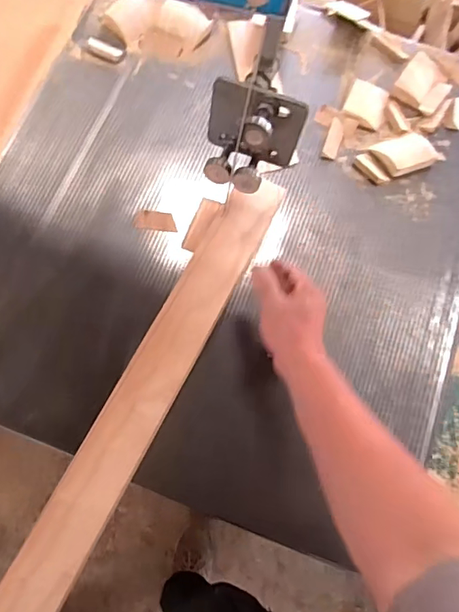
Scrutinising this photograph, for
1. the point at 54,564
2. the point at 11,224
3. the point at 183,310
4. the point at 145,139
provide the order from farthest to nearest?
the point at 145,139, the point at 11,224, the point at 183,310, the point at 54,564

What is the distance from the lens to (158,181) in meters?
0.695

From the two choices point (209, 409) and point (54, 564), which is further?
point (209, 409)

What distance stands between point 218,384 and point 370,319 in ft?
0.718

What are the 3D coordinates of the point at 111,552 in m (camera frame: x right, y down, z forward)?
(-0.339, 0.706, 1.267)

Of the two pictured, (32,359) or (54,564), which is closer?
(54,564)

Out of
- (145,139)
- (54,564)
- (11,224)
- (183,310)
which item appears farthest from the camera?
(145,139)

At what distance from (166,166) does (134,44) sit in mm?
216

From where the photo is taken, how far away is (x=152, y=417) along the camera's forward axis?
49.4 cm

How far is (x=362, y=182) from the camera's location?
0.730m

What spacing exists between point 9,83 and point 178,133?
0.262m

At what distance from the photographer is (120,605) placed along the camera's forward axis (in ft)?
3.919

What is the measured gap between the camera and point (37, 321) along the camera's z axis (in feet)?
1.846

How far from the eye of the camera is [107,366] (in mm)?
571

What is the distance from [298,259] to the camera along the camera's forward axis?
66.5 cm

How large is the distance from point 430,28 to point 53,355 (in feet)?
3.436

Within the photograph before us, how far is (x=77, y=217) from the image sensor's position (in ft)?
2.118

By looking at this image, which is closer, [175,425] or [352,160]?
[175,425]

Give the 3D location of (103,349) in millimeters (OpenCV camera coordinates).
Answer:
(-160, 56, 575)

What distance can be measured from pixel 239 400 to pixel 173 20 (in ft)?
1.957

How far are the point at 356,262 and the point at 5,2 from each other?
26.34 inches

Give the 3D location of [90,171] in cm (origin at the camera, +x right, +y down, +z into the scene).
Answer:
(-20.0, -18.6, 67.6)

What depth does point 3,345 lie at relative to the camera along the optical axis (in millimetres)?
554
